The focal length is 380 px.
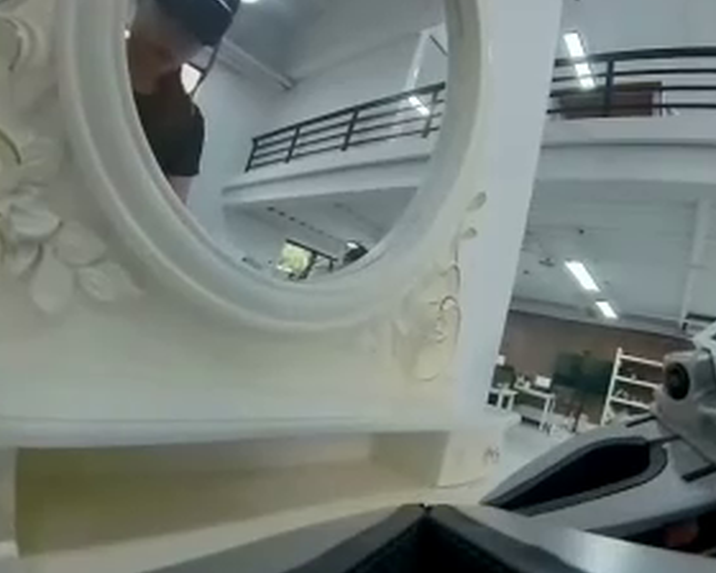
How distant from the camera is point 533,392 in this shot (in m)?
5.21

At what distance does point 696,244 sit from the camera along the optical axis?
9.246 feet

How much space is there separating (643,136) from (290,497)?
306.6 centimetres

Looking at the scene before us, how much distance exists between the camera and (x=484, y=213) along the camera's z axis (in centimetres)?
60.5

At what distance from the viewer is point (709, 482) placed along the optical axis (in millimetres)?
92

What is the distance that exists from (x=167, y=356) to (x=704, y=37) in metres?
4.57

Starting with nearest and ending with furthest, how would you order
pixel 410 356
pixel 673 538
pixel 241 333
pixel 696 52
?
1. pixel 673 538
2. pixel 241 333
3. pixel 410 356
4. pixel 696 52

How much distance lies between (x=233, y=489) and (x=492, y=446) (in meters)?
0.32

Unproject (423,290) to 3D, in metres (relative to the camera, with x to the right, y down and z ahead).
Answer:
(0.088, 0.005, 0.521)

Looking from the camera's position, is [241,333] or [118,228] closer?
[118,228]

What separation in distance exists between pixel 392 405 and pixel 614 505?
1.324 feet

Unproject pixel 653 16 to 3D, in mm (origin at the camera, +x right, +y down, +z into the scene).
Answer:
(2783, -2788, 2756)

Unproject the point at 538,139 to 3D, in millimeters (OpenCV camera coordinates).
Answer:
(438, -377, 873)

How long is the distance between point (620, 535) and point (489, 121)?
61.2 cm

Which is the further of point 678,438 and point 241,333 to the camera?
point 241,333

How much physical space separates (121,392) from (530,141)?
0.90m

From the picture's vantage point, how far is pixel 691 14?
246.9 centimetres

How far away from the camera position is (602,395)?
4.59m

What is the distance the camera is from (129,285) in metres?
0.28

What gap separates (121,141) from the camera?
247 millimetres

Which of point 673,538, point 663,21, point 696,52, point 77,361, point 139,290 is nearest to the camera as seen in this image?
point 673,538

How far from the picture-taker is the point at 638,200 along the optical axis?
2623 millimetres
